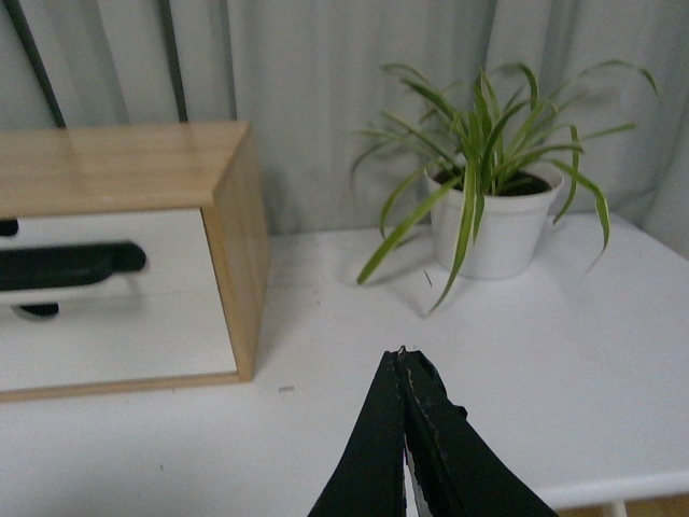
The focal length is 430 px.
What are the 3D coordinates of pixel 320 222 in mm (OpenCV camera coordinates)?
(-42, -70, 726)

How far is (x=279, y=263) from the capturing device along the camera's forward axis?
2.171 feet

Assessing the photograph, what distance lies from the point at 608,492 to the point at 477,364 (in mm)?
160

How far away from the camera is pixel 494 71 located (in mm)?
598

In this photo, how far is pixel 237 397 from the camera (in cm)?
43.3

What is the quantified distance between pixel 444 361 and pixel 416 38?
0.429 metres

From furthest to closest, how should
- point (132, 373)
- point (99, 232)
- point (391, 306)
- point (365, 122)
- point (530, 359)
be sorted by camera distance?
point (365, 122)
point (391, 306)
point (530, 359)
point (132, 373)
point (99, 232)

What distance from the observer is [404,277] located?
2.029 feet

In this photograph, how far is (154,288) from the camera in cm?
37.2

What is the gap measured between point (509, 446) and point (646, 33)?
583 millimetres

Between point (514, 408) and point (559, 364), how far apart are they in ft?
0.294

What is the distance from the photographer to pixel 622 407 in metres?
0.410

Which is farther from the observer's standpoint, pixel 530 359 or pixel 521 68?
pixel 521 68

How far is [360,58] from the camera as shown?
0.586 metres

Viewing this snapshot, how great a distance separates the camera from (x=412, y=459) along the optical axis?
8.7cm

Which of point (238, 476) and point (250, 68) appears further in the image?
point (250, 68)

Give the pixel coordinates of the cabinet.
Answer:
(242, 248)

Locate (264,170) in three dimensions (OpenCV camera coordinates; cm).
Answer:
(-12.4, -14.3, 66.1)
